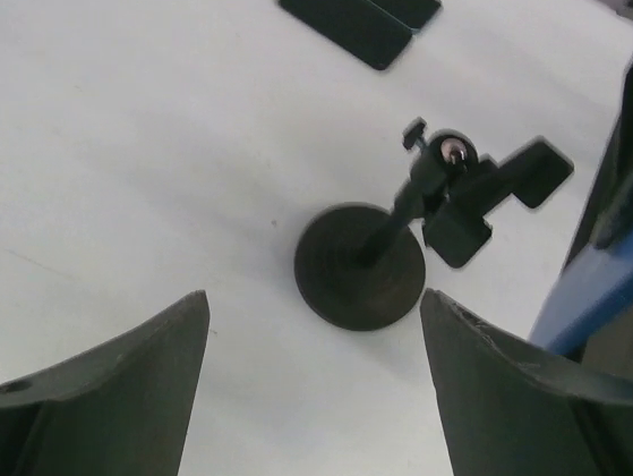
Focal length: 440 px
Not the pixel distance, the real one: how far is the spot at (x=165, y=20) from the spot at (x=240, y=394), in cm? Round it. 38
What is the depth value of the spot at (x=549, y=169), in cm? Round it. 22
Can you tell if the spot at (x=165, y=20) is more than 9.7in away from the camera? yes
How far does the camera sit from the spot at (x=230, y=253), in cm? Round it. 37
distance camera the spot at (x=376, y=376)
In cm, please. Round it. 35
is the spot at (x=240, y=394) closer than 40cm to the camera yes
